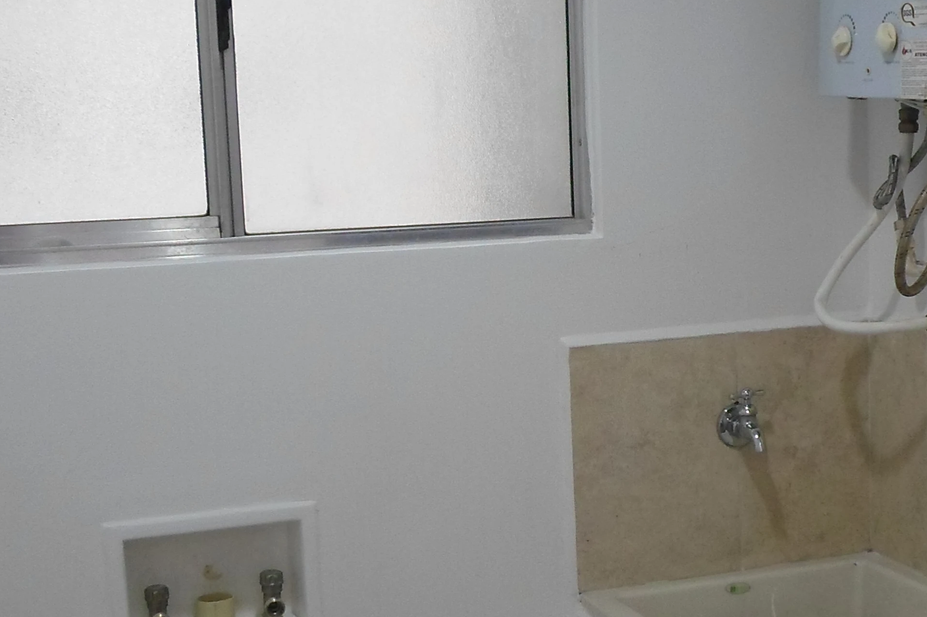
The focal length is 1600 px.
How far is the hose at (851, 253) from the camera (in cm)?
204.3
